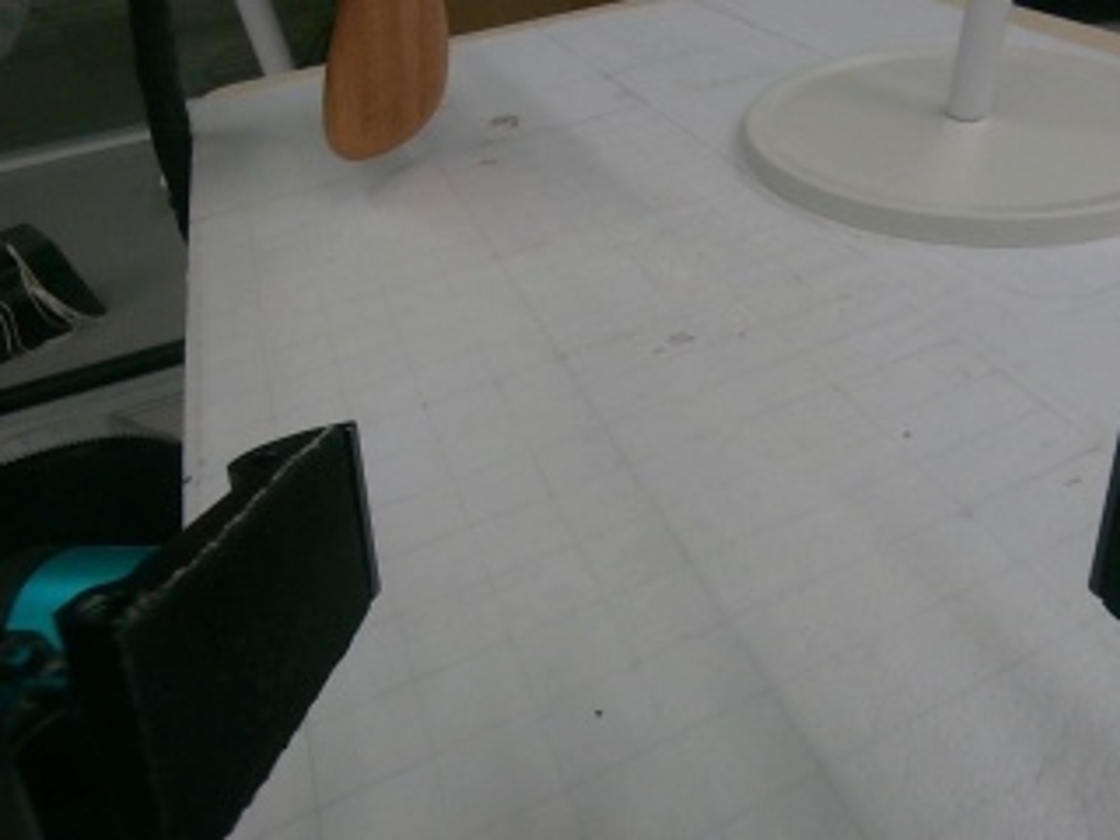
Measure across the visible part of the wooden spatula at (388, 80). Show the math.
Actual size ≈ 5.0 cm
Edges: (327, 80), (442, 80)
Apparent size = 442 − 327 = 115 px
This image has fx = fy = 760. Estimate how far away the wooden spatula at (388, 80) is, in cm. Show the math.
Distance = focal length × actual size ÷ apparent size = 760 × 5.0 ÷ 115 = 33.0 cm
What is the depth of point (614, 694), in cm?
16.5
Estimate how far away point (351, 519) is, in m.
0.092
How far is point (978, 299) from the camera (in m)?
0.265
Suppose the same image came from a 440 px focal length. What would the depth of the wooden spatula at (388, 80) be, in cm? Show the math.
Distance = focal length × actual size ÷ apparent size = 440 × 5.0 ÷ 115 = 19.1 cm
